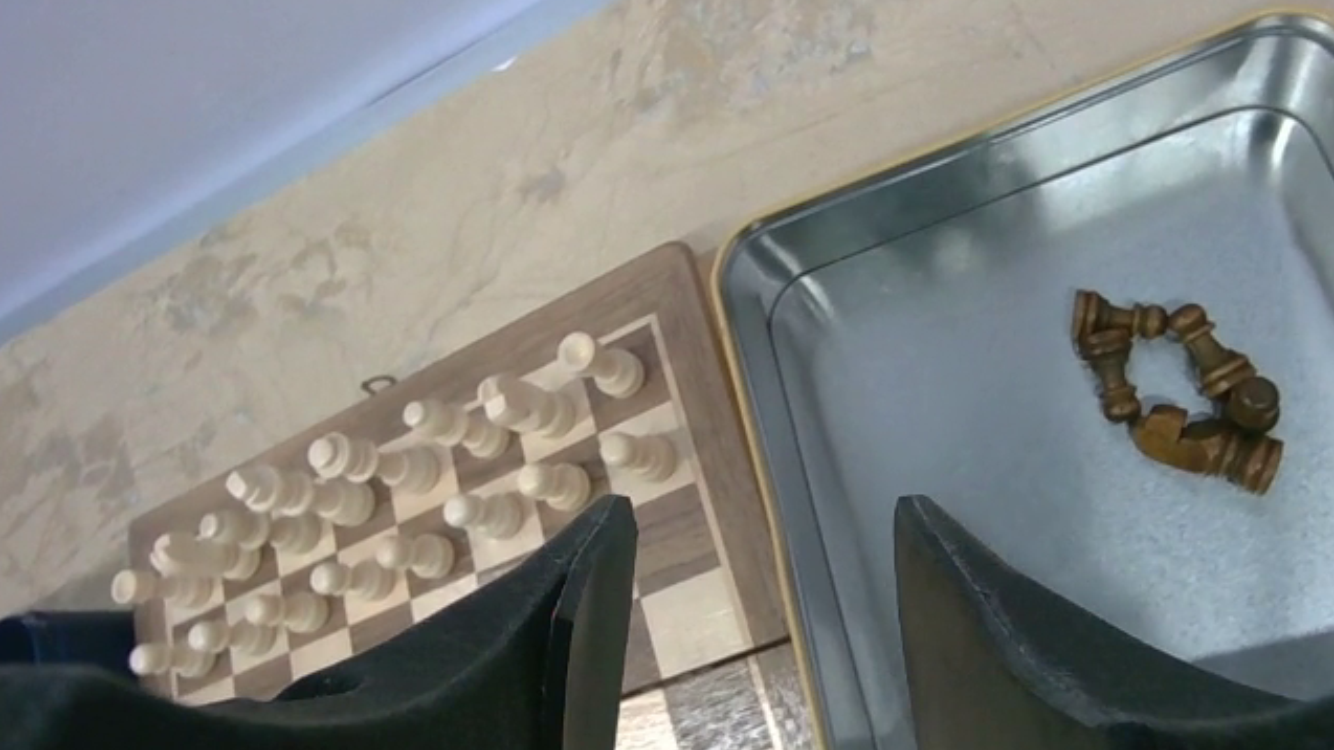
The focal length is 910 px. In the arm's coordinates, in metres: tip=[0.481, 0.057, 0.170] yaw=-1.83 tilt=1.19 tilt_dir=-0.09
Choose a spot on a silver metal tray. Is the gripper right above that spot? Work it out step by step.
Silver metal tray: pixel (1203, 185)
Spot straight below the gripper: (956, 581)
Gap right in the picture ~ 0.084 m
Gap up in the picture ~ 0.119 m
Picture right, in the arm's axes = (cos(yaw), sin(yaw)) = (cos(-1.83), sin(-1.83)) = (-0.256, -0.967)
Picture up, in the arm's axes = (-sin(yaw), cos(yaw)) = (0.967, -0.256)
Move = gap right * picture right + gap up * picture up = 0.084 * (-0.256, -0.967) + 0.119 * (0.967, -0.256) = (0.094, -0.112) m
New position = tip + move = (0.481, 0.057) + (0.094, -0.112) = (0.575, -0.055) m
Distance to move = sqrt(0.094**2 + (-0.112)**2) = 0.146 m
Lined up (within 0.02 m)? 0.146 >= 0.02, so no
